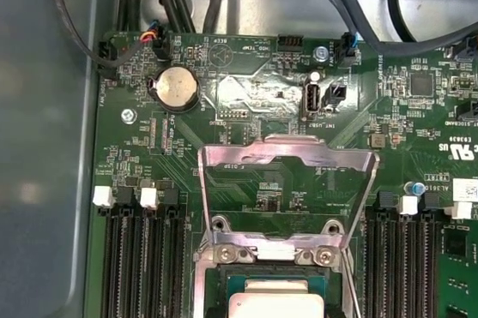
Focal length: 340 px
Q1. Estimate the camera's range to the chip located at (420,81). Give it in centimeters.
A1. 17.1 centimeters

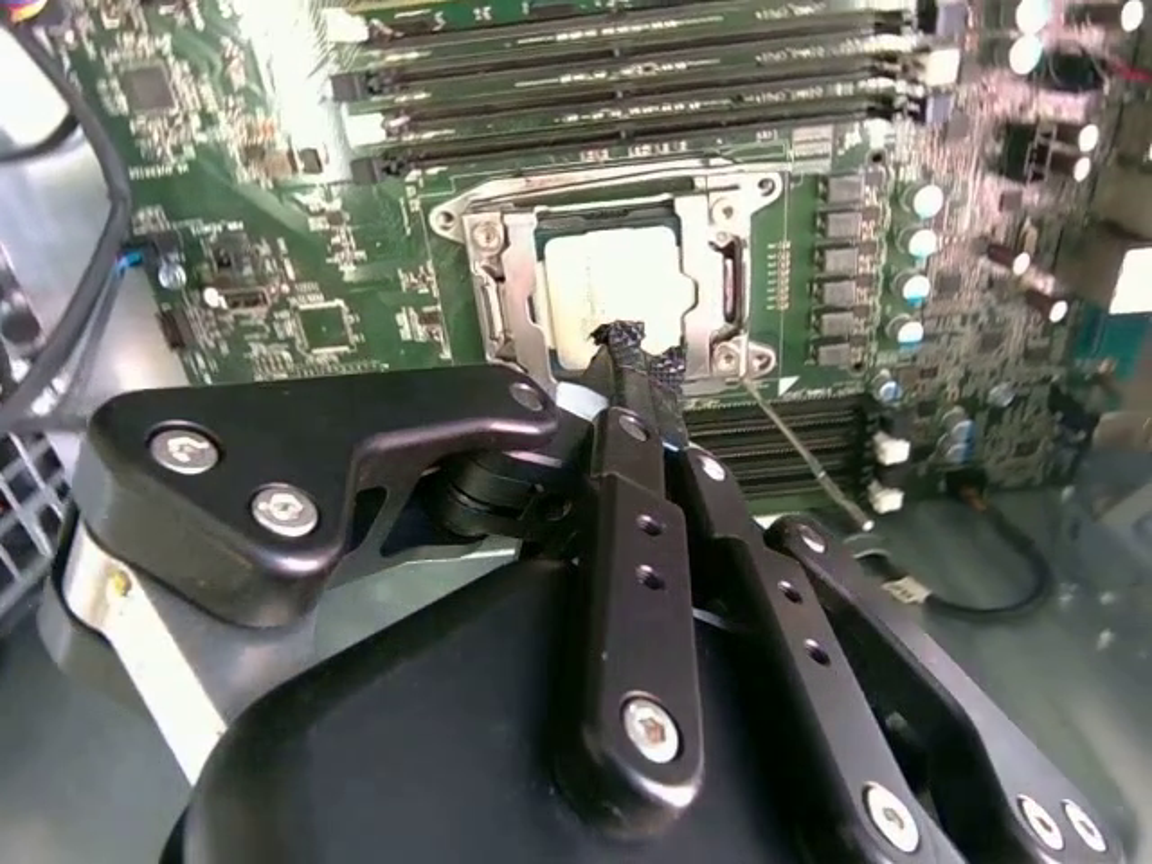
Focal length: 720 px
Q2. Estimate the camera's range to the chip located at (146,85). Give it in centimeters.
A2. 19.3 centimeters

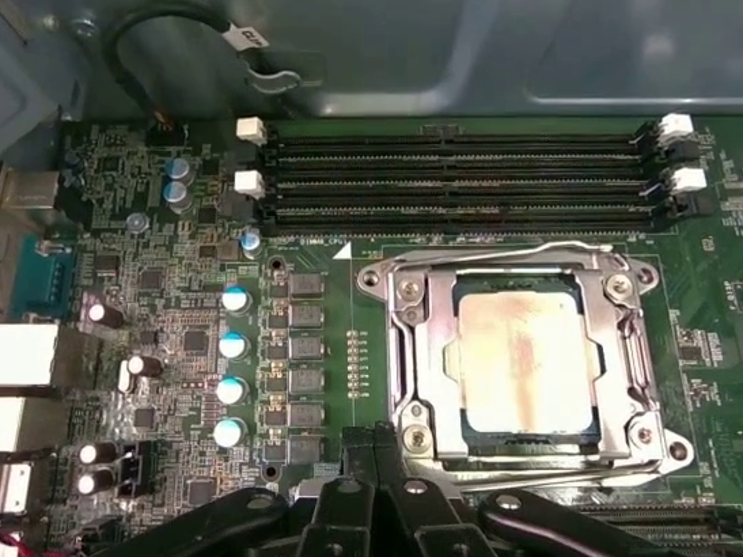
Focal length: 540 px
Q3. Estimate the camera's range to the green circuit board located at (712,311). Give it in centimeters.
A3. 18.0 centimeters

